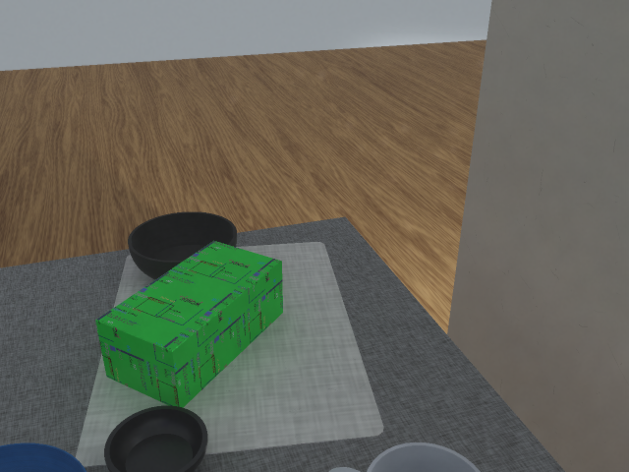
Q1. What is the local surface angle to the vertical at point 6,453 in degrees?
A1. 14

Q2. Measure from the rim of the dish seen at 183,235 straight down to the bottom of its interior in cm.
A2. 4.4

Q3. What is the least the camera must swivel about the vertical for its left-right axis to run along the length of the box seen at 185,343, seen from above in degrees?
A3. 61

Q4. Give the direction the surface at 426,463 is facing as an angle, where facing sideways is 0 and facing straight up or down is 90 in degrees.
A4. 0

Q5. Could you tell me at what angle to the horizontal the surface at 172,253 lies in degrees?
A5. 1

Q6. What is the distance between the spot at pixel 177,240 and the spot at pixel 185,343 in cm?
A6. 33.3

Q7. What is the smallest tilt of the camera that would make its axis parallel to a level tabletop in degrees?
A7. 28

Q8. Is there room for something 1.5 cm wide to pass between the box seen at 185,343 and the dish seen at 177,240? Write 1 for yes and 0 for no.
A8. 0

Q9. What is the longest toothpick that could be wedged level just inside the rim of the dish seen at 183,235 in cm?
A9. 13.8

